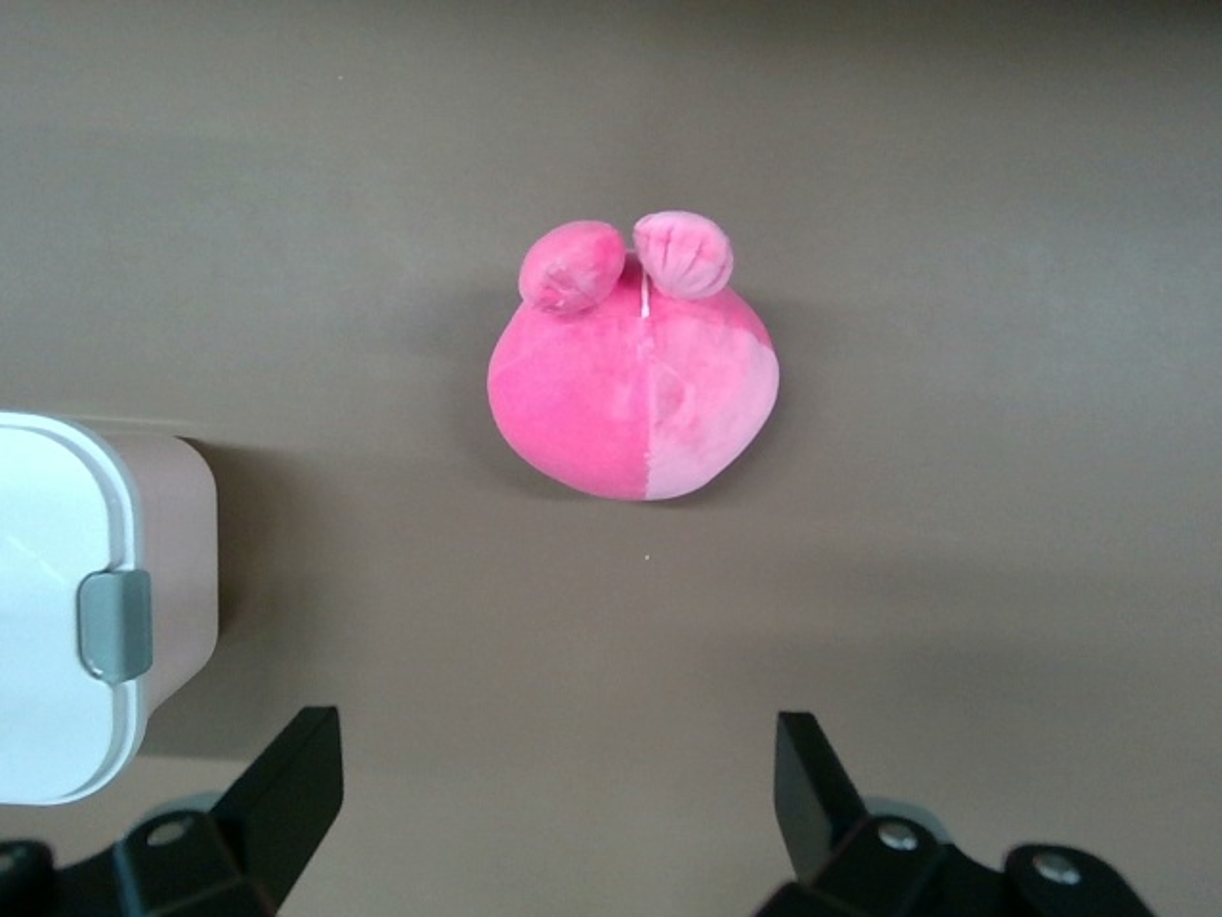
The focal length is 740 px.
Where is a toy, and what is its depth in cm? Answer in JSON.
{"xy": [634, 373], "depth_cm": 42.0}
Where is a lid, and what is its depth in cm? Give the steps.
Position in the image: (73, 583)
Opposite edges: (75, 426), (75, 797)
Size in the image = 797 - 426 = 371 px
Real size ≈ 22.4 cm
Depth = focal length * real size / size in the image = 740 * 22.4 / 371 = 44.7 cm
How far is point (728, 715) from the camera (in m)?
0.589
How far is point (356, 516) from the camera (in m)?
0.575
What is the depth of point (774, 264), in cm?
54.7
